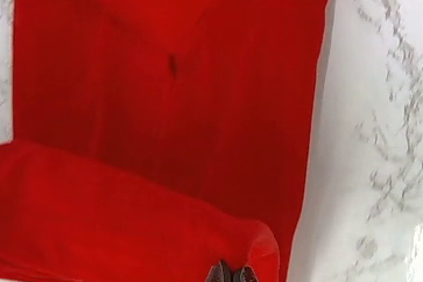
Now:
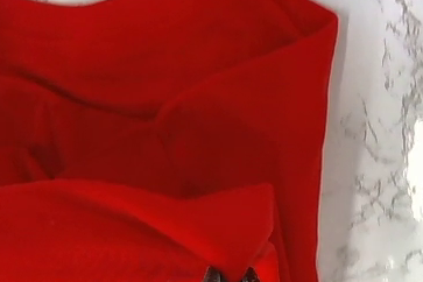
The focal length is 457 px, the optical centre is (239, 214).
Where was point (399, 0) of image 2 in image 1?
[395, 34]
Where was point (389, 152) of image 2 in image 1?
[397, 151]
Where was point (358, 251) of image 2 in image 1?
[375, 241]
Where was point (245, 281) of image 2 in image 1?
on the gripper
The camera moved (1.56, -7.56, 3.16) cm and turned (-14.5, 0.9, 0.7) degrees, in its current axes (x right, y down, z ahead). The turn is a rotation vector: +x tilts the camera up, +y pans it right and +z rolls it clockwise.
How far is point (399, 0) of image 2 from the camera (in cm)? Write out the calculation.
In image 1: (395, 34)
Lens distortion: small
Without the rotation = (395, 34) rotated by (14.5, -0.9, -0.7) degrees = (406, -119)
Parallax in y = -119 - 0 = -119 px
Pixels from centre = -119 - 214 = -333 px
Depth = (focal length * move down - pixels from centre * move ahead) / parallax = (457 * (-7.56) - (-333) * 3.16) / (-119) = (-3454.92 - (-1052.28)) / (-119) = -2402.64 / (-119) = 20.2 cm
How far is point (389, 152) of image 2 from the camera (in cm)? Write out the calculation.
In image 1: (397, 151)
Lens distortion: small
Without the rotation = (397, 151) rotated by (14.5, -0.9, -0.7) degrees = (398, 25)
Parallax in y = 25 - 152 = -127 px
Pixels from centre = 25 - 214 = -189 px
Depth = (focal length * move down - pixels from centre * move ahead) / parallax = (457 * (-7.56) - (-189) * 3.16) / (-127) = (-3454.92 - (-597.24)) / (-127) = -2857.68 / (-127) = 22.5 cm
